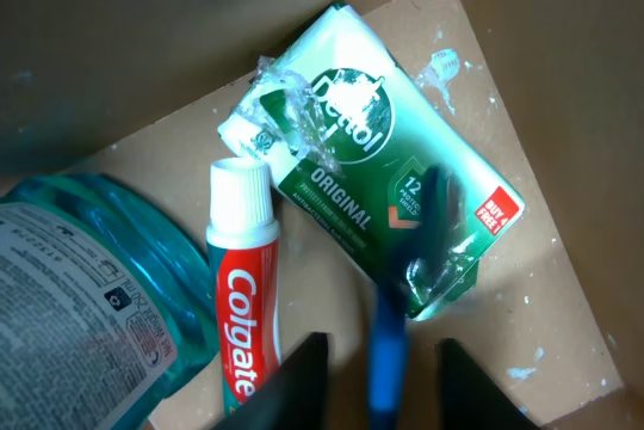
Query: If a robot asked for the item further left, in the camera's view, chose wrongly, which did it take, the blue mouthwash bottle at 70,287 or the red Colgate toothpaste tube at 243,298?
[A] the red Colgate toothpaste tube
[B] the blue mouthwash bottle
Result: [A] the red Colgate toothpaste tube
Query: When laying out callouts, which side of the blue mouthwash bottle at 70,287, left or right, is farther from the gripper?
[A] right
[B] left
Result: [B] left
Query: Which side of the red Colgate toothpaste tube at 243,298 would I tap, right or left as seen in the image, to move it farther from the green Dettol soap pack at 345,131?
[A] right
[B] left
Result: [A] right
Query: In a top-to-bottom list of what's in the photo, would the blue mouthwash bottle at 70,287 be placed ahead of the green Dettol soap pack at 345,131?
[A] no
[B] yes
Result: [A] no
